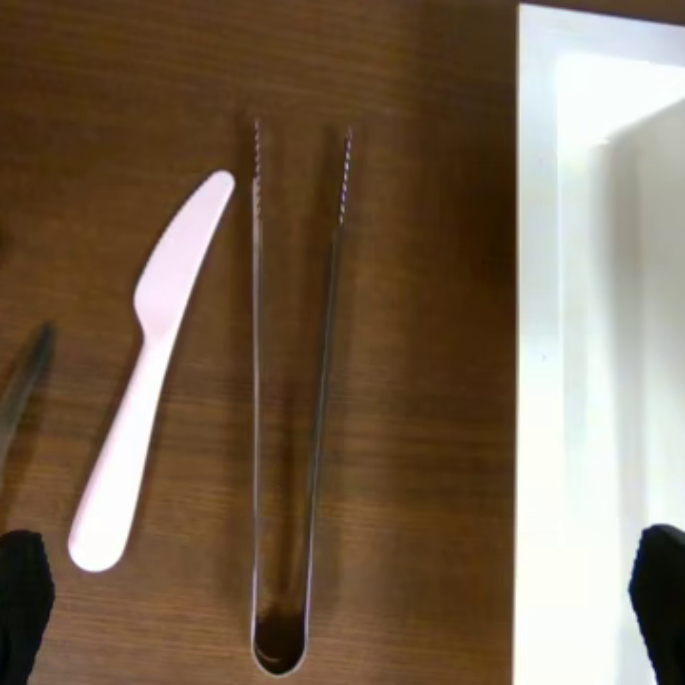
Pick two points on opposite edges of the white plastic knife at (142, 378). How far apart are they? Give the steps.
True size ≈ 16.4 cm
Opposite edges: (85, 570), (200, 187)
Apparent size = √((200 − 85)² + (570 − 187)²) = 400 px
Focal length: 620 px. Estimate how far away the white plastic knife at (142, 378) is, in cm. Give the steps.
Distance from the camera = focal length × true size ÷ apparent size = 620 × 16.4 ÷ 400 = 25.4 cm
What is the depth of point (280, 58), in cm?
28.9
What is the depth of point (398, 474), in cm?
26.1
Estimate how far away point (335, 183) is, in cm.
28.1
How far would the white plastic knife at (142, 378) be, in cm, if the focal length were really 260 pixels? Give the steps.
Distance from the camera = focal length × true size ÷ apparent size = 260 × 16.4 ÷ 400 = 10.7 cm
